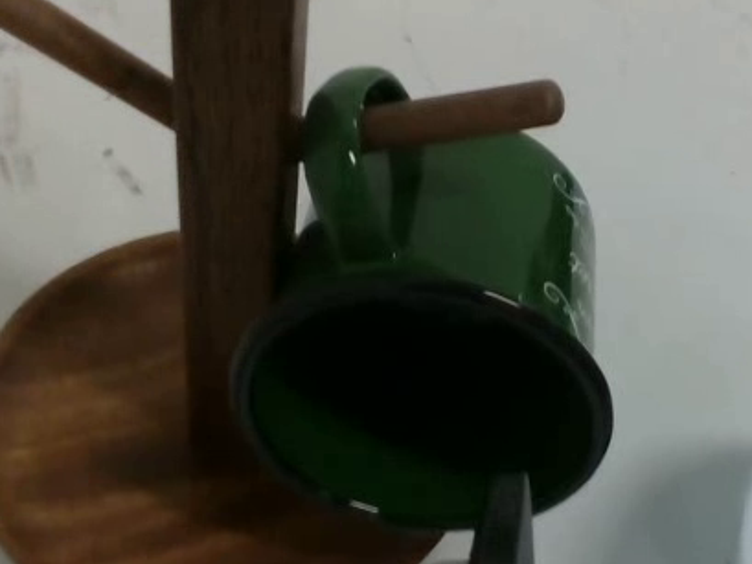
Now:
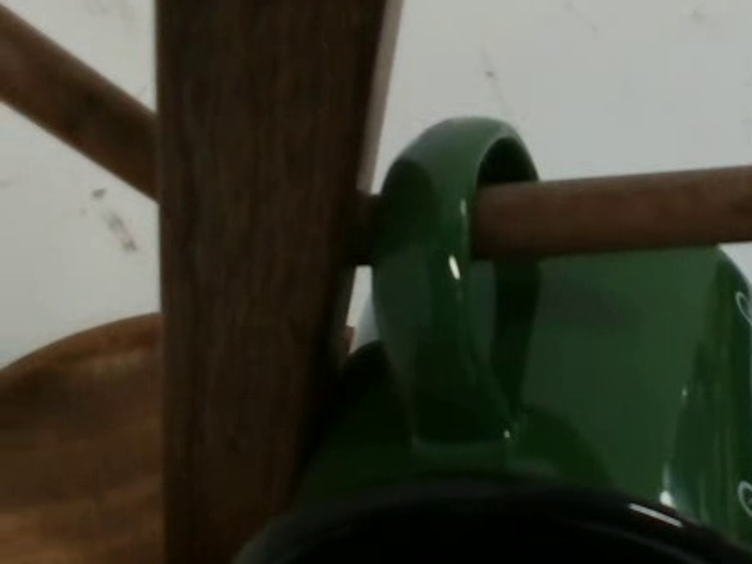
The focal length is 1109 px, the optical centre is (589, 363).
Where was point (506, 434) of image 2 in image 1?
[393, 255]
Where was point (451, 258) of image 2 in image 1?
[350, 151]
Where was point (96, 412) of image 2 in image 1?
[126, 305]
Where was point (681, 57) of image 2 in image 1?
[566, 16]
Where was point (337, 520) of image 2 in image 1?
[297, 319]
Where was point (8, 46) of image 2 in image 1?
[81, 43]
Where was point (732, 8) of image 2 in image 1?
out of view
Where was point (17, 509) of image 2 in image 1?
[78, 373]
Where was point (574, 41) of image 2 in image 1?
[476, 8]
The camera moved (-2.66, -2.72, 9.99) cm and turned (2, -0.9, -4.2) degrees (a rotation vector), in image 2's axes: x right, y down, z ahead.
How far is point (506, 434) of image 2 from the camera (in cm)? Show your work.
In image 1: (393, 255)
Lens distortion: small
Without the rotation = (393, 255) rotated by (-2, 0.9, 4.2) degrees = (418, 281)
Disparity in y = 281 - 434 = -153 px
Pixels from centre = 281 - 363 = -82 px
Depth = (focal length · move down - pixels from centre · move ahead) / disparity = (1109 · (-2.72) - (-82) · 9.99) / (-153) = (-3016.48 - (-819.18)) / (-153) = -2197.3 / (-153) = 14.4 cm
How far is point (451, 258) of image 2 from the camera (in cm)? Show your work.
In image 1: (350, 151)
Lens distortion: small
Without the rotation = (350, 151) rotated by (-2, 0.9, 4.2) degrees = (384, 175)
Disparity in y = 175 - 258 = -83 px
Pixels from centre = 175 - 363 = -188 px
Depth = (focal length · move down - pixels from centre · move ahead) / disparity = (1109 · (-2.72) - (-188) · 9.99) / (-83) = (-3016.48 - (-1878.12)) / (-83) = -1138.36 / (-83) = 13.7 cm
